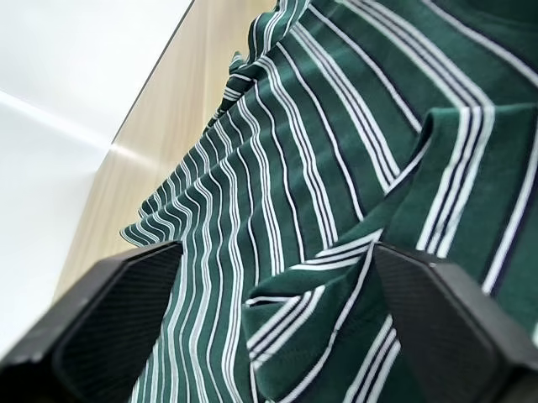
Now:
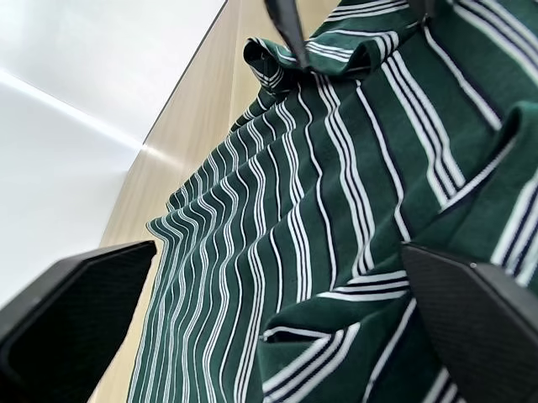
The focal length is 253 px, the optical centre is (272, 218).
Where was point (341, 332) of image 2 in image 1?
[309, 292]
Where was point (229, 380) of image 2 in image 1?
[217, 355]
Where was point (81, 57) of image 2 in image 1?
[43, 55]
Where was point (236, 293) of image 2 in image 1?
[217, 282]
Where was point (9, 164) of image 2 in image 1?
out of view
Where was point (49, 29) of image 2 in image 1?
[9, 27]
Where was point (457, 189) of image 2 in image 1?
[395, 176]
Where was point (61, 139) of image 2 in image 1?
[24, 141]
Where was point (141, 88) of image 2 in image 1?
[108, 86]
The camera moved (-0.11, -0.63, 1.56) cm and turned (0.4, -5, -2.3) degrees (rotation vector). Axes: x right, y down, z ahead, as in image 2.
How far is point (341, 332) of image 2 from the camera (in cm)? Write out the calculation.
Same point in image 1: (309, 292)
Lens distortion: small
With the camera's turn undone = (309, 292) rotated by (-0.4, 5, 2.3) degrees = (329, 297)
Disparity in y = 297 - 332 = -35 px
Pixels from centre = 297 - 218 = 79 px
Depth = (focal length * move down - pixels from centre * move ahead) / disparity = (253 * (-0.63) - 79 * 1.56) / (-35) = (-159.39 - 123.24) / (-35) = -282.63 / (-35) = 8.1 cm
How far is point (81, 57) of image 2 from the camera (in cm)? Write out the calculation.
Same point in image 1: (43, 55)
Lens distortion: small
With the camera's turn undone = (43, 55) rotated by (-0.4, 5, 2.3) degrees = (87, 61)
Disparity in x = 87 - 81 = 6 px, too small to triangulate
Depth: about 69.6 cm
